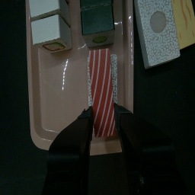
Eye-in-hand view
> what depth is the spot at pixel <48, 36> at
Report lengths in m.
0.143
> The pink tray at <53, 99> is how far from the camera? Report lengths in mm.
186
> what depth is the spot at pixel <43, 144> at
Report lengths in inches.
7.0
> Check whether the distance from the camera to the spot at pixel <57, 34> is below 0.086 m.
no
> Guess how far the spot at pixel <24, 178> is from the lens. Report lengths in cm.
20.1
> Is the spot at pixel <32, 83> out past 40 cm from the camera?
no
